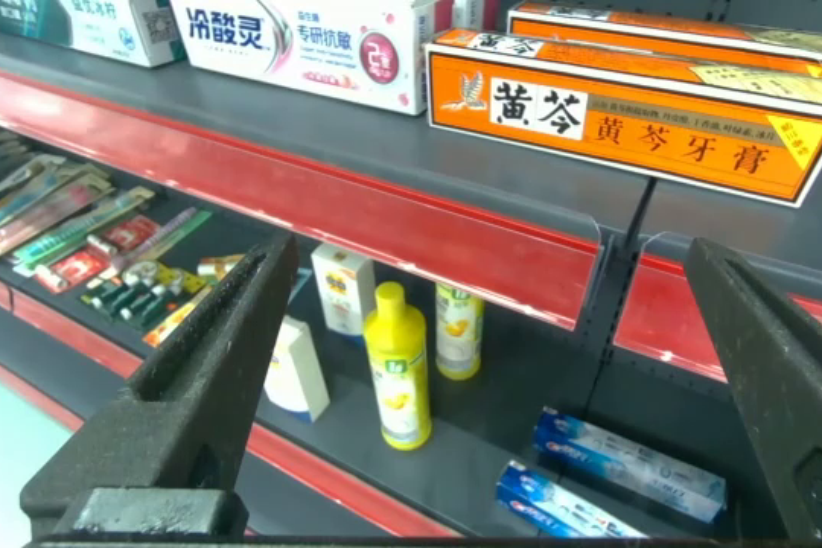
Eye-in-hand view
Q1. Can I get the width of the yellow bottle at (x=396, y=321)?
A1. 5.3 cm

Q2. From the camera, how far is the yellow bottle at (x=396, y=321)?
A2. 46.2 cm

